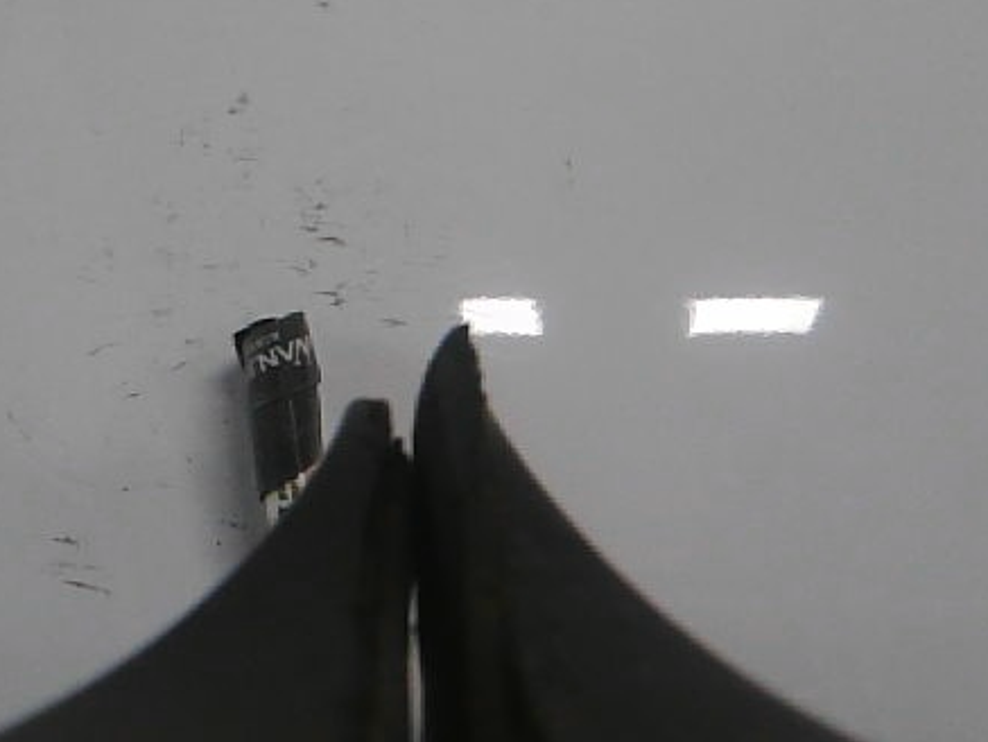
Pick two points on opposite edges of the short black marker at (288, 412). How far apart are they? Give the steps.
Physical span ≈ 1.9 cm
Edge pixels: (250, 419), (320, 408)
Span in pixels = sqrt((320 - 250)^2 + (419 - 408)^2) = 71 px
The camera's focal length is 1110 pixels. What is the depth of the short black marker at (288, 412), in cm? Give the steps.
Depth = focal length * physical span / span in pixels = 1110 * 1.9 / 71 = 29.7 cm
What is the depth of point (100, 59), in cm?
34.5
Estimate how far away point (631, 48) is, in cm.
35.1
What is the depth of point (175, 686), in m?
0.067
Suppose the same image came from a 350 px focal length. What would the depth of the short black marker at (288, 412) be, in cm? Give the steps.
Depth = focal length * physical span / span in pixels = 350 * 1.9 / 71 = 9.4 cm
